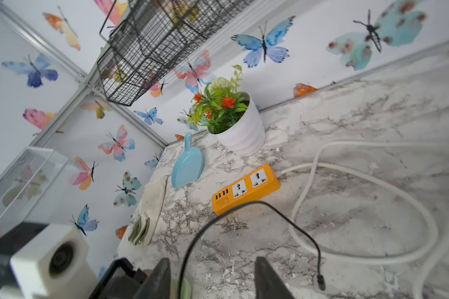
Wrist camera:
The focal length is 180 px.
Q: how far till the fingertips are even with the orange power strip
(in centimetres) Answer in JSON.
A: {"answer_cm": 26.8}
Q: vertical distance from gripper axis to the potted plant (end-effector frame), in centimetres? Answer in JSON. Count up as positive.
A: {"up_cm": 0.5}
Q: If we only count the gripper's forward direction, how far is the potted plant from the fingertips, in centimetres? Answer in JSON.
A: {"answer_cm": 34.7}
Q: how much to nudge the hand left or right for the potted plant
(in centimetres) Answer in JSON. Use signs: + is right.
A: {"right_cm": 3.6}
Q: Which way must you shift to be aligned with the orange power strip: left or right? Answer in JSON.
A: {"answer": "right"}
